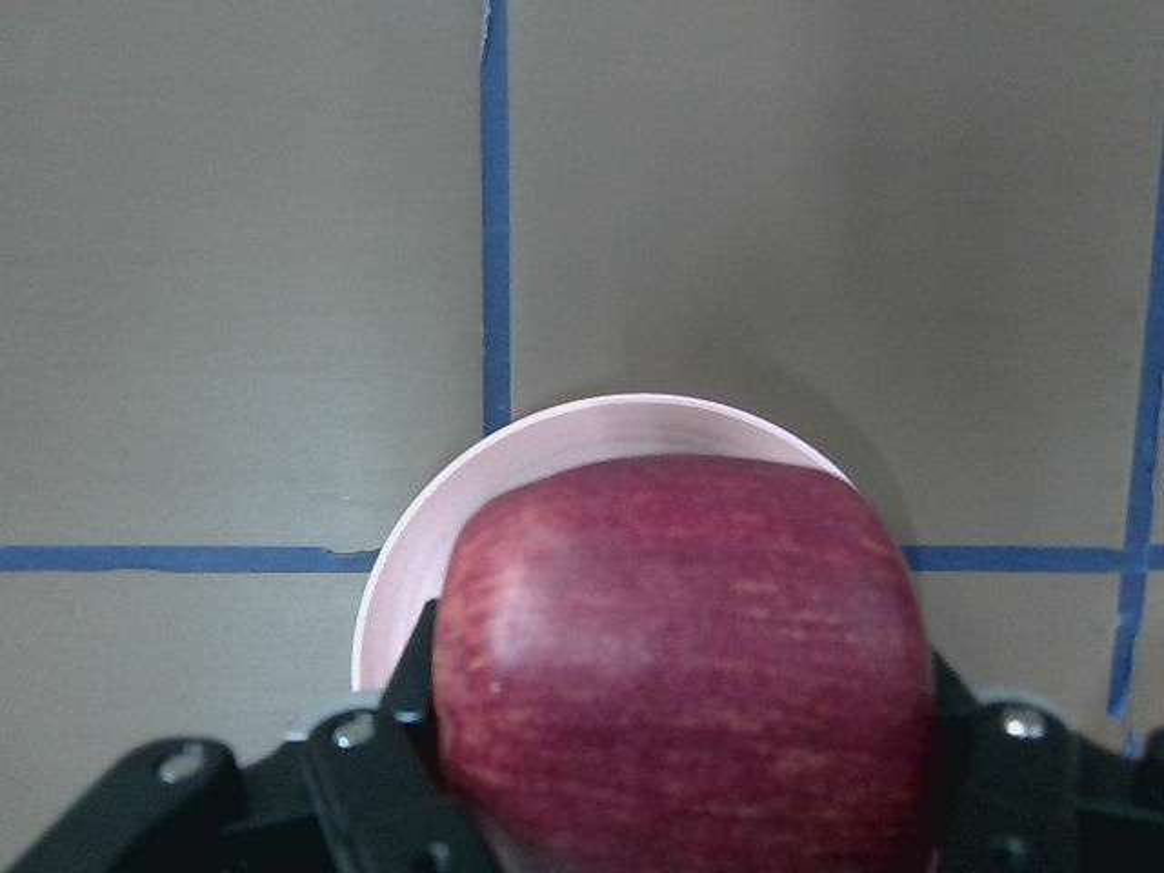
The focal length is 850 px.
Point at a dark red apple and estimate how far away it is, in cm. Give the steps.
Pixel: (681, 653)
Opposite edges: (433, 664), (930, 664)
Size in the image = 930 − 433 = 497 px
Physical size ≈ 6.7 cm
Depth = focal length × physical size ÷ size in the image = 850 × 6.7 ÷ 497 = 11.5 cm
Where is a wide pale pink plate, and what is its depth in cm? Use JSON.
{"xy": [621, 426], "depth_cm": 28.8}
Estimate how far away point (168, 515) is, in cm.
31.4
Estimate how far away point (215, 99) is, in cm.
29.5
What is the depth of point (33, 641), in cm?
32.0
